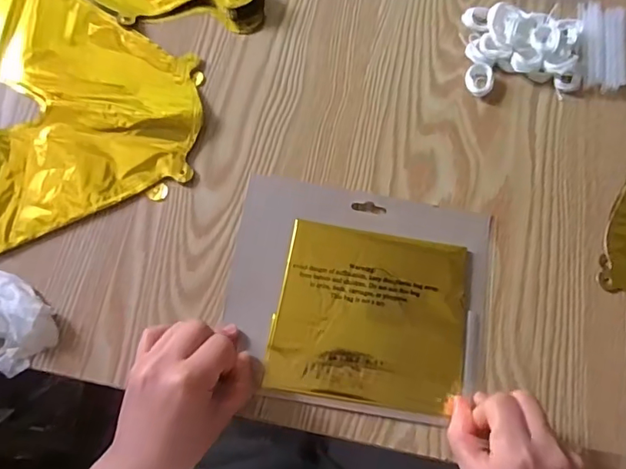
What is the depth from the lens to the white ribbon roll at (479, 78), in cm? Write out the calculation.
Opposite edges: (479, 63), (479, 97)
Physical span across the line of sight ~ 2.9 cm
Span in the image = 97 - 63 = 34 px
Focal length ~ 520 px
Distance = focal length * physical span / span in the image = 520 * 2.9 / 34 = 44.4 cm
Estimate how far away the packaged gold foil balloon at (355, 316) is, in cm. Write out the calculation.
Opposite edges: (229, 276), (484, 321)
Physical span across the line of sight ~ 19.5 cm
Span in the image = sqrt((484 - 229)**2 + (321 - 276)**2) = 259 px
Distance = focal length * physical span / span in the image = 520 * 19.5 / 259 = 39.2 cm
